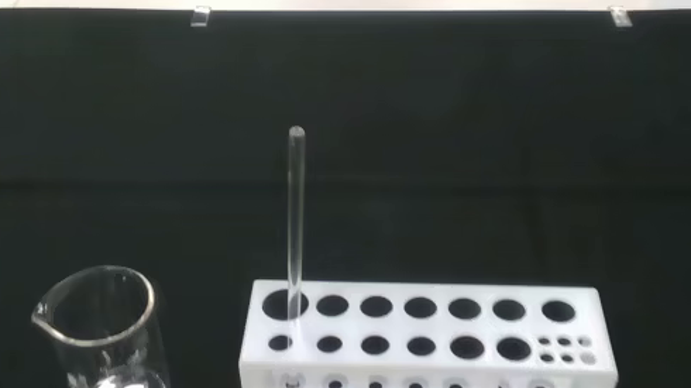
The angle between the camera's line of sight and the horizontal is 40 deg.
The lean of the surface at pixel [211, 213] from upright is 90 deg.
